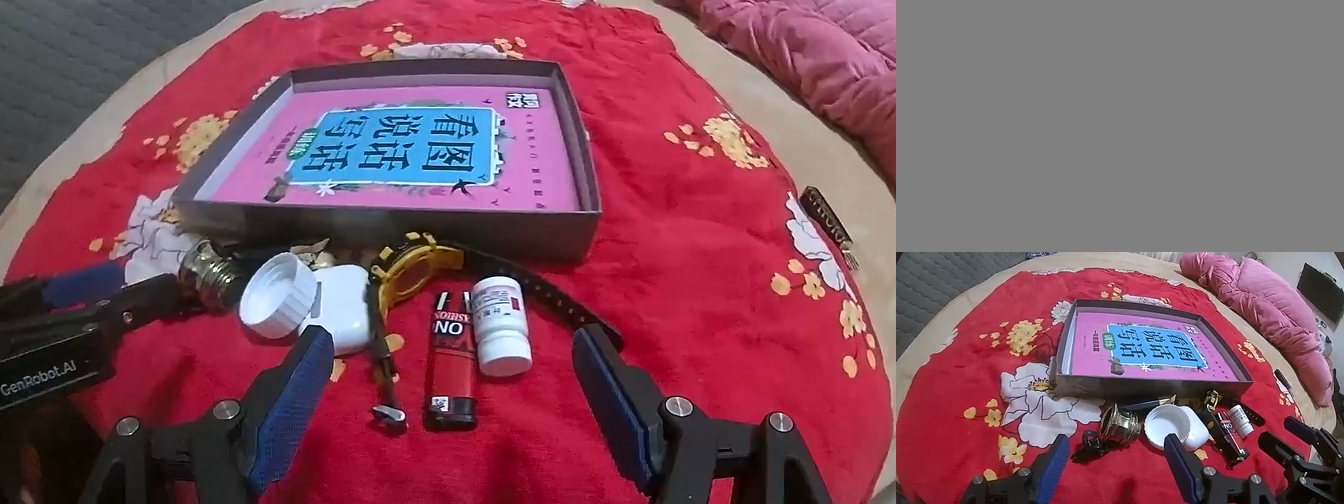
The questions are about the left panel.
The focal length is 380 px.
need width of the red lighter located at (450, 366)
No need to be exact. Answer: 0.02 m
Which is nearer to us in this shot, the yellow-faced watch located at (416, 271) or the red lighter located at (450, 366)? Answer: The red lighter
Which sits in front relative to the camera, the shallow grey box located at (396, 225) or the white pill bottle located at (499, 323)? Answer: The white pill bottle
